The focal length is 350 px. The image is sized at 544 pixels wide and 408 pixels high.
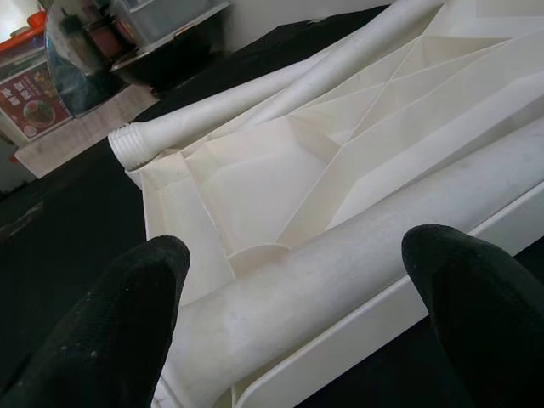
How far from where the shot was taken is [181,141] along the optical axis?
426 millimetres

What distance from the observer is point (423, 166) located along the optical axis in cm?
26.4

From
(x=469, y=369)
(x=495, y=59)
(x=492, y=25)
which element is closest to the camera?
(x=469, y=369)

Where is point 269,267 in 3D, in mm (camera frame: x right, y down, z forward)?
(-2, 30, 158)

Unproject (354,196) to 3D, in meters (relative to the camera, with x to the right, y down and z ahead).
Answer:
(0.062, -0.004, 0.267)

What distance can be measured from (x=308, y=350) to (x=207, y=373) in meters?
0.044

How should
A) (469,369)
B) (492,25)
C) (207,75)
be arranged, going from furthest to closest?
1. (207,75)
2. (492,25)
3. (469,369)

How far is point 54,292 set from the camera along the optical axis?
0.359 meters

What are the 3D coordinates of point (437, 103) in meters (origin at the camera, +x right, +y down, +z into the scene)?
(0.137, -0.083, 0.288)

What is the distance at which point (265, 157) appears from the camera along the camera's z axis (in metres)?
0.383

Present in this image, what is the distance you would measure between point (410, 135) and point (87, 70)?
1210 mm

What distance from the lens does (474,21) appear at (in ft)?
1.327

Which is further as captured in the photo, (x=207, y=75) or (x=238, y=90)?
(x=207, y=75)

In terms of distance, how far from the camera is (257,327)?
0.461 feet

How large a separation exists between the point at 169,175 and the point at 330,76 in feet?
0.722

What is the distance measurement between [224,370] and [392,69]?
34.5 centimetres

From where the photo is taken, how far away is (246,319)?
0.464ft

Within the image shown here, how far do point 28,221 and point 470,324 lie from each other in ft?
2.148

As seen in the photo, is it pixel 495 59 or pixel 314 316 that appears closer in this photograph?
pixel 314 316

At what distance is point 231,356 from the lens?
0.452 ft

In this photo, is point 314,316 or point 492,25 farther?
point 492,25

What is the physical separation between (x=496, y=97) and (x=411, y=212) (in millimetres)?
197

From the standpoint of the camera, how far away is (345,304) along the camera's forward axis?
0.495 ft
